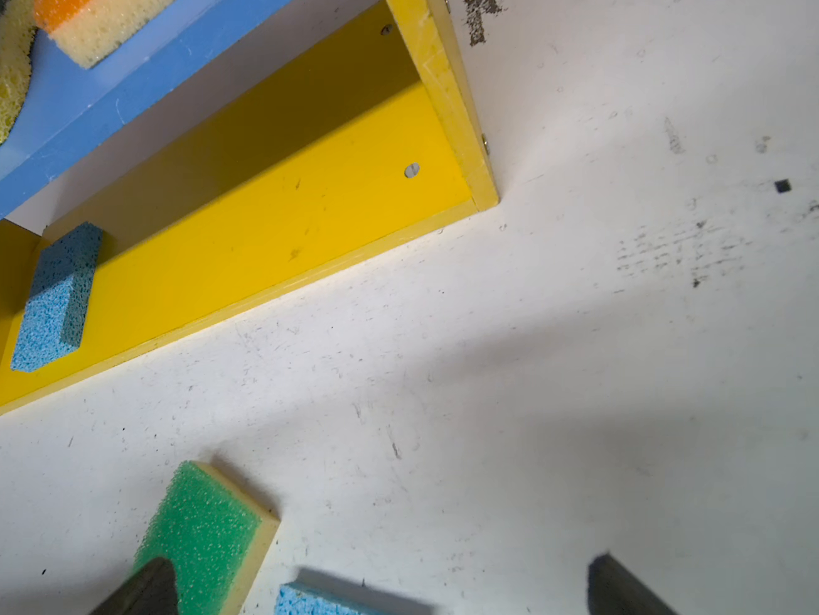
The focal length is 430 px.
the way the orange sponge has to move sideways to be horizontally centred in the shot: right.
best vertical move in the frame to get closer to the orange sponge: up
